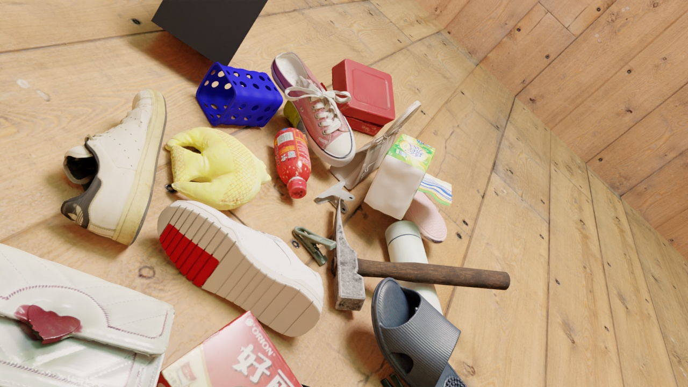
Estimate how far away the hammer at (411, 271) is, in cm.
82.9
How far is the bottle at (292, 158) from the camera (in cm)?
86.1
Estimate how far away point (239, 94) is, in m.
0.832
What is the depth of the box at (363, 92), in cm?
115.4
